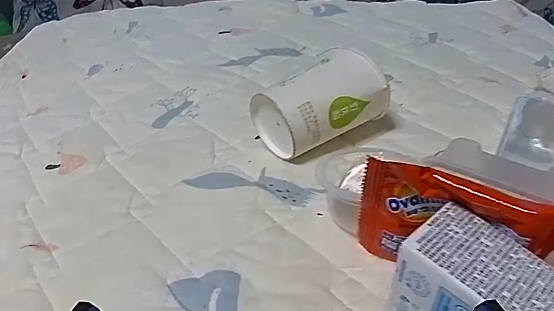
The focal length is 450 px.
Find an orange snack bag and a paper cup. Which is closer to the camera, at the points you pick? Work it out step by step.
Orange snack bag: pixel (402, 195), depth ≈ 21.6 cm
Paper cup: pixel (342, 93), depth ≈ 30.9 cm
Comparison: 21.6 < 30.9
Closer: orange snack bag
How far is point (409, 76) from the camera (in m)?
0.427
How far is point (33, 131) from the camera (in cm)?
38.4
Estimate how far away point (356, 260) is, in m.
0.262
